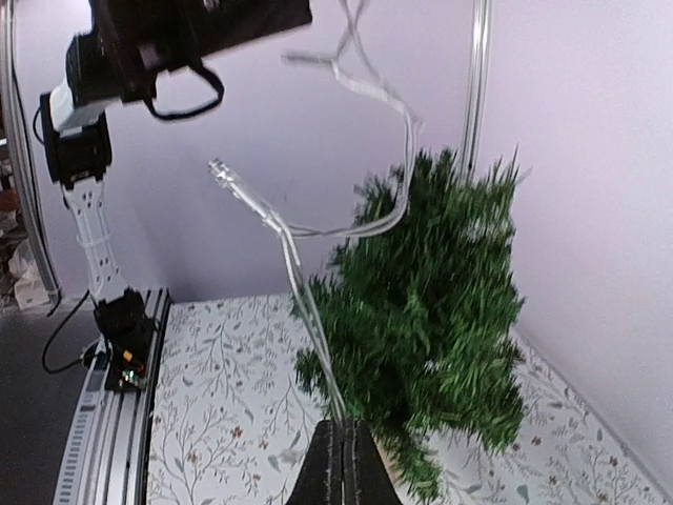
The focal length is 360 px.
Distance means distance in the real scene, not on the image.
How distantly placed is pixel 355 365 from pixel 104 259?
1.391ft

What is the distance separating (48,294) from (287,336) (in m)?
0.607

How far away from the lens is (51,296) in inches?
26.44

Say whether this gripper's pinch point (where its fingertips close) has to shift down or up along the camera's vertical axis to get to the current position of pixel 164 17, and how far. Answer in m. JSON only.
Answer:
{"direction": "up", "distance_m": 0.149}

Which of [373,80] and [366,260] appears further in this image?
[373,80]

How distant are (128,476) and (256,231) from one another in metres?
0.549

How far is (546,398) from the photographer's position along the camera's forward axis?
20.33 inches

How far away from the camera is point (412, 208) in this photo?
248 mm

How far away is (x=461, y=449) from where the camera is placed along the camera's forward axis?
0.444m

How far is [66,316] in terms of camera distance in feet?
2.117

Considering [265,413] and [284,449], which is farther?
[265,413]

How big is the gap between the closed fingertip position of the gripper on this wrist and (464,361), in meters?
0.144

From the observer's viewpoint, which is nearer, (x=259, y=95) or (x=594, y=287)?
(x=594, y=287)

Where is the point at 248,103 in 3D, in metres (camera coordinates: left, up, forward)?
(0.175, 0.287, 0.650)

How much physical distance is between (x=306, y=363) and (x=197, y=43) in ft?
0.843

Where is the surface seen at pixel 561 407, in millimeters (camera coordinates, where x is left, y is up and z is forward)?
(-384, -271, 494)

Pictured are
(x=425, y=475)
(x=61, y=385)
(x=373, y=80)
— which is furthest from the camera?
(x=373, y=80)

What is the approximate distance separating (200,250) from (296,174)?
10.70 inches

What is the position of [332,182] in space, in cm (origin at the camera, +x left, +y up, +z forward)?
(1.1, 14.8, 77.5)

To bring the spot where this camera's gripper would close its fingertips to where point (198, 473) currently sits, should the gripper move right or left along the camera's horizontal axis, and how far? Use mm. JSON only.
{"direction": "left", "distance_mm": 189}

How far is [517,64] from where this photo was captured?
0.618m

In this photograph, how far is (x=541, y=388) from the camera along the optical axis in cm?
53.7

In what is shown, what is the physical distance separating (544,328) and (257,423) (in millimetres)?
568

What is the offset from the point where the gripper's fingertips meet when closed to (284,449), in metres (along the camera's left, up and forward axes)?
(0.076, -0.225, 0.349)

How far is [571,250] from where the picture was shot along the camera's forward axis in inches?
22.07

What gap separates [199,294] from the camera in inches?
31.71

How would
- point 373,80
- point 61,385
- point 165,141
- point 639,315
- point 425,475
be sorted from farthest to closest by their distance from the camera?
point 373,80 → point 165,141 → point 61,385 → point 639,315 → point 425,475
